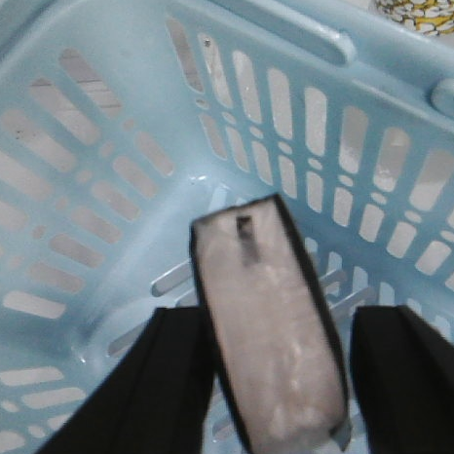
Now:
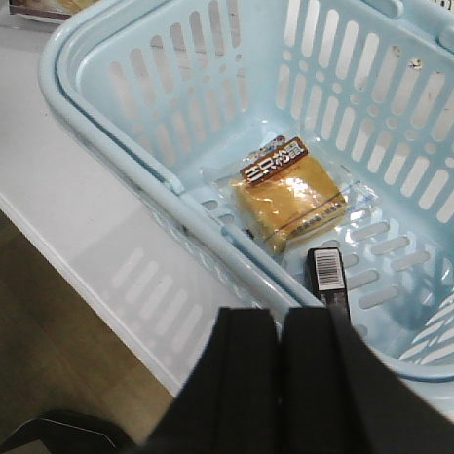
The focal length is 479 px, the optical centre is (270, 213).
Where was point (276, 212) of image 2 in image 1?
hidden
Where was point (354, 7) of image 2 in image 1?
[271, 50]
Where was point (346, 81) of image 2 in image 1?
[294, 141]
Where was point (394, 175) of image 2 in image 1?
[399, 249]
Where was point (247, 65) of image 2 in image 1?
[149, 127]
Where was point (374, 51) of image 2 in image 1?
[324, 110]
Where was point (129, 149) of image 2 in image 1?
out of view
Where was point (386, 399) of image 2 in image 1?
on the gripper
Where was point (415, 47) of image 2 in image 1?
[389, 111]
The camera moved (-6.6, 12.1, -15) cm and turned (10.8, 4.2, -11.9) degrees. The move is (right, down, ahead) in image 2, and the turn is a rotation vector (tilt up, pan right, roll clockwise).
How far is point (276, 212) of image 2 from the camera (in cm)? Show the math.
Same point in image 1: hidden, so can't triangulate
Estimated depth ≈ 39.6 cm
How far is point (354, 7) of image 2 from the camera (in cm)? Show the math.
Same point in image 1: (271, 50)
Lens distortion: small
Without the rotation = (271, 50) rotated by (-10.8, -4.2, 11.9) degrees = (260, 145)
Shift in y = 145 − 7 = 138 px
Pixels from centre = 145 − 213 = -68 px
Depth = (focal length × move down − pixels from centre × move ahead) / shift = (479 × 12.1 − (-68) × (-15)) / 138 = (5795.9 − 1020) / 138 = 4775.9 / 138 = 34.6 cm
